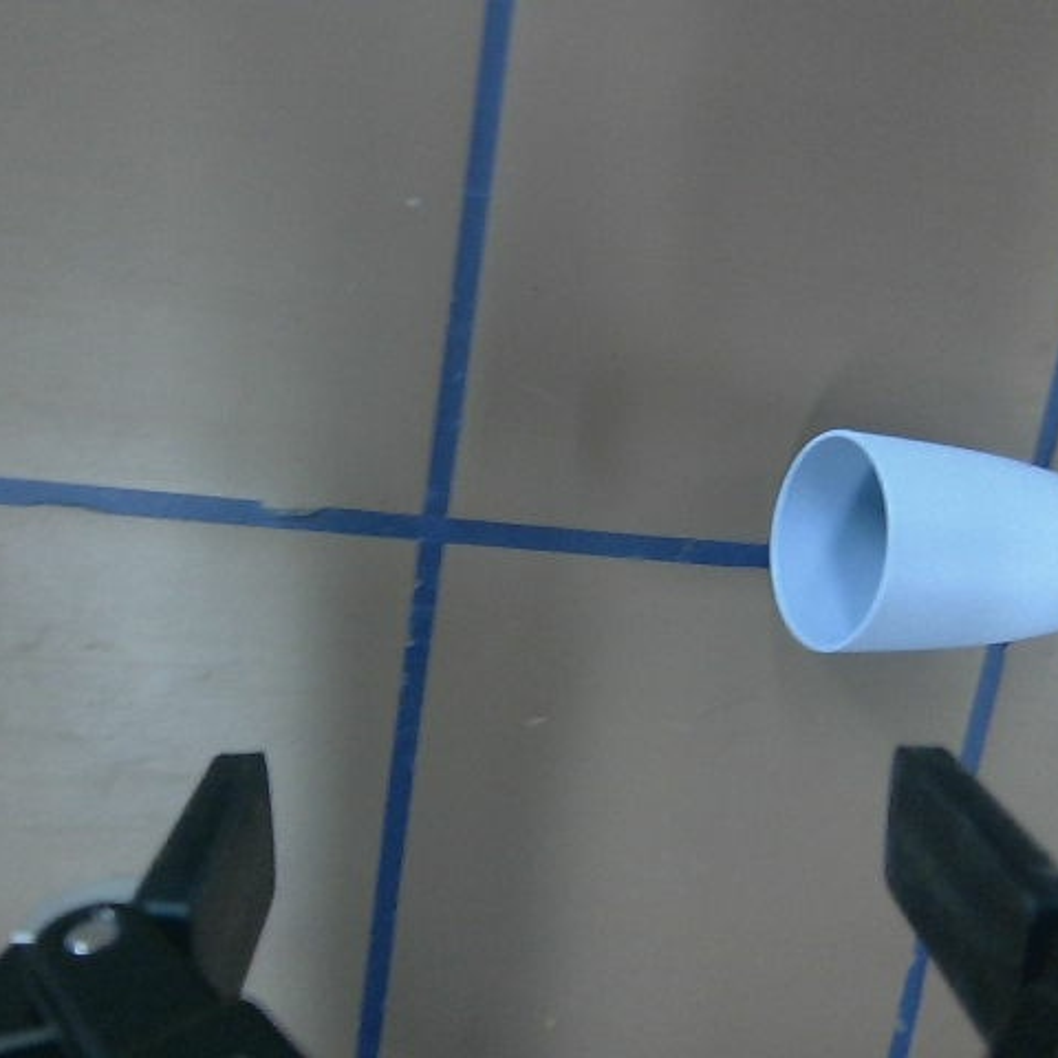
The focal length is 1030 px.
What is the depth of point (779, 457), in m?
0.399
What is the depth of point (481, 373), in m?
0.377
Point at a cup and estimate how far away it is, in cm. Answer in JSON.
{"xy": [909, 545], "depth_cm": 33.1}
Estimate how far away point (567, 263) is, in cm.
37.2
